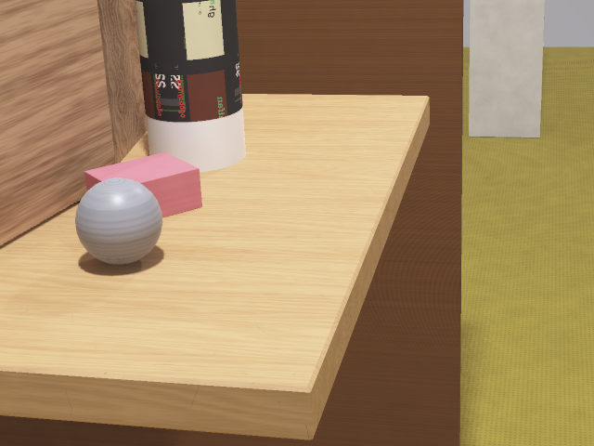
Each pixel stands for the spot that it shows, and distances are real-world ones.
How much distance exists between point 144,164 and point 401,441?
2.623 ft

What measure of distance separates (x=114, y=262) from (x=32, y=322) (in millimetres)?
75

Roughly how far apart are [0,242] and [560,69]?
4.31 meters

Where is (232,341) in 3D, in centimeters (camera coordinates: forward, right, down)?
(57.7, -3.4, 6.2)

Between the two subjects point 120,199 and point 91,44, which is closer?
point 120,199

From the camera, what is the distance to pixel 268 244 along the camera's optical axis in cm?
69.8

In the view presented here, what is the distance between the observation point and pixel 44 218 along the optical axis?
0.75m

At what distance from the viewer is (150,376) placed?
547 mm

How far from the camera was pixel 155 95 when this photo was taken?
82.7 cm

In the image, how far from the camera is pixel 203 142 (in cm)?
83.2

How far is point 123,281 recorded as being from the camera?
656mm

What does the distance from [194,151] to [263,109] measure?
179 mm

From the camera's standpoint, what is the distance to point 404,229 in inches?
52.90

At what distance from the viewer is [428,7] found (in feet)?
4.06

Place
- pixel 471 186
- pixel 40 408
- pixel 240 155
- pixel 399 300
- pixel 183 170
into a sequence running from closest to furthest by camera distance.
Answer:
pixel 40 408
pixel 183 170
pixel 240 155
pixel 399 300
pixel 471 186

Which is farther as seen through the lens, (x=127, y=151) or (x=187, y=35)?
(x=127, y=151)

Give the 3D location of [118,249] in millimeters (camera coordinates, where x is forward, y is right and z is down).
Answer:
(655, -106, 16)
